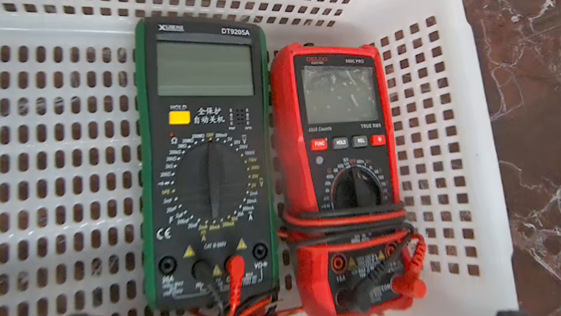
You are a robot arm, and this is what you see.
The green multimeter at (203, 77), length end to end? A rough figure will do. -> 17 cm
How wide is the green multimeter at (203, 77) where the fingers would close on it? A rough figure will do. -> 8 cm
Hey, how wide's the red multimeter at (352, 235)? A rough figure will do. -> 8 cm
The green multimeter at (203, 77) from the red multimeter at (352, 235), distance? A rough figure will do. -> 13 cm
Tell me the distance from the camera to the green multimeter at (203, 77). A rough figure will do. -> 27 cm
